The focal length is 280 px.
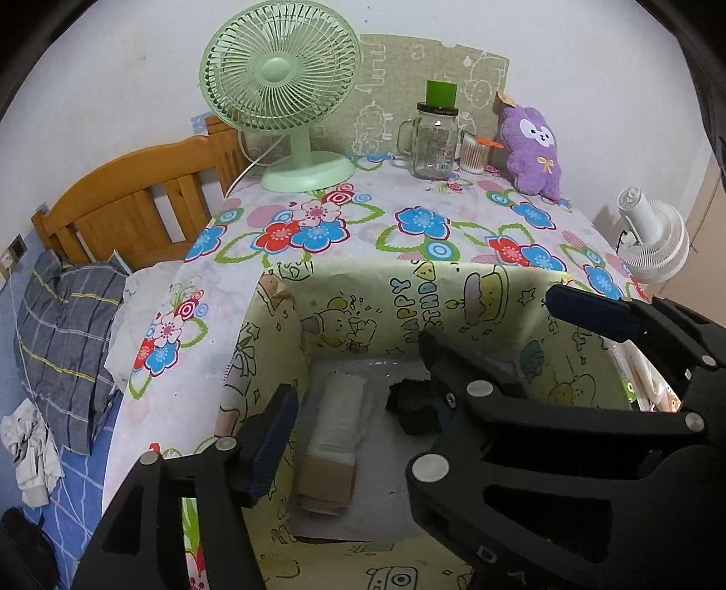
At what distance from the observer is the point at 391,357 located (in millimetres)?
203

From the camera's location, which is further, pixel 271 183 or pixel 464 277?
pixel 271 183

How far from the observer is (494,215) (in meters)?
0.381

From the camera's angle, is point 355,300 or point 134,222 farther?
point 134,222

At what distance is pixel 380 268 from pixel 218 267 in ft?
0.797

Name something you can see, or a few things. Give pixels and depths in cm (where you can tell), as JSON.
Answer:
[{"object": "yellow cartoon-print box", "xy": [409, 291], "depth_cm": 15.7}, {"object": "white fan", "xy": [654, 245]}, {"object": "wooden headboard", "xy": [132, 204]}, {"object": "green fan", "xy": [291, 91], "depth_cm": 26.1}, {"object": "green cap", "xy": [441, 95], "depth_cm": 33.7}, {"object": "black bundled bag", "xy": [411, 409], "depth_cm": 16.4}]

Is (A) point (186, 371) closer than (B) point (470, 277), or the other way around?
(B) point (470, 277)

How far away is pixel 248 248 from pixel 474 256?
10.95 inches

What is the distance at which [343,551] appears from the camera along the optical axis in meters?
0.100

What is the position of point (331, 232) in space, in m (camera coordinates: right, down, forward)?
(-0.043, -0.108, 0.340)

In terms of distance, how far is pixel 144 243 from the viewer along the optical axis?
606mm

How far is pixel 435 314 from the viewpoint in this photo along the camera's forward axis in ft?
0.565

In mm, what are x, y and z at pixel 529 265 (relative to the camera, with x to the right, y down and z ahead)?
(208, -66, 307)

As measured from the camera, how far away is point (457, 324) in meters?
0.178

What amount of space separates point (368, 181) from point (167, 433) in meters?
0.457

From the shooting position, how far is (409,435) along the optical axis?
0.176 meters

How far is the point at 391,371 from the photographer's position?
20.3 cm

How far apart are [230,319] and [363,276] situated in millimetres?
167
